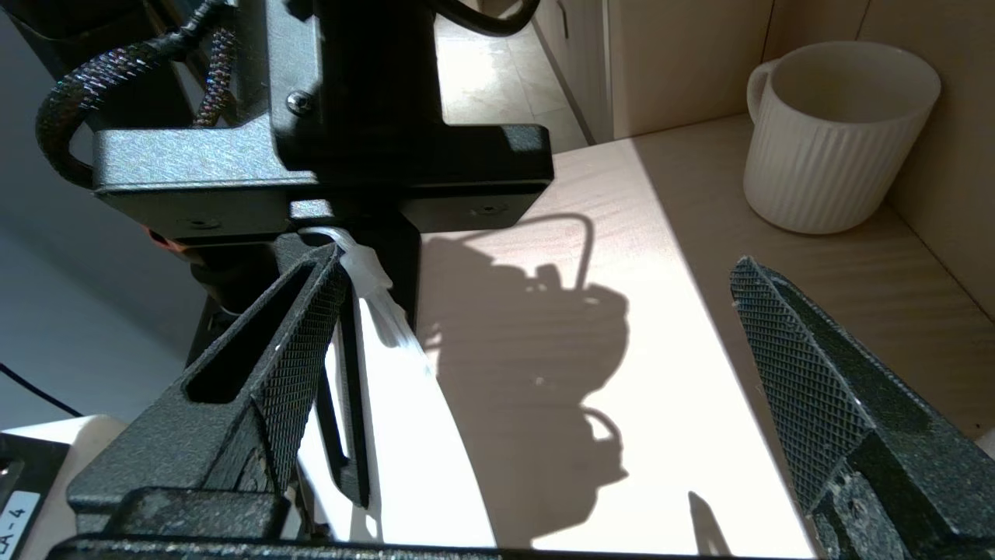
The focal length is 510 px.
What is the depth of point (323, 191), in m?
0.143
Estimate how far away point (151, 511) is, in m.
0.060
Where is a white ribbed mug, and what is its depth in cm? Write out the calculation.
Position in the image: (841, 98)
Edge pixels: (838, 231), (845, 41)
Apparent size = √((845 - 838)² + (231 - 41)²) = 190 px
Real size ≈ 12.6 cm
Distance = focal length · real size / apparent size = 510 · 12.6 / 190 = 33.8 cm
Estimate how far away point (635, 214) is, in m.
0.403
